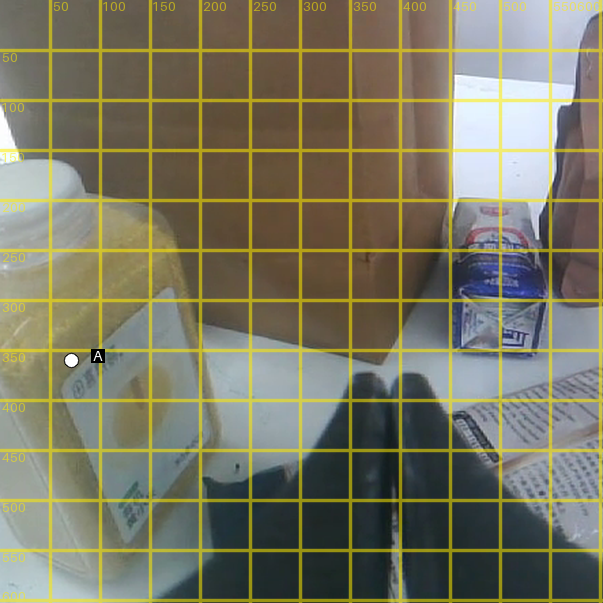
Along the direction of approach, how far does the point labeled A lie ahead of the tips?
96 millimeters more.

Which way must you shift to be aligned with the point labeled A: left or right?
Left, as far as I can tell.

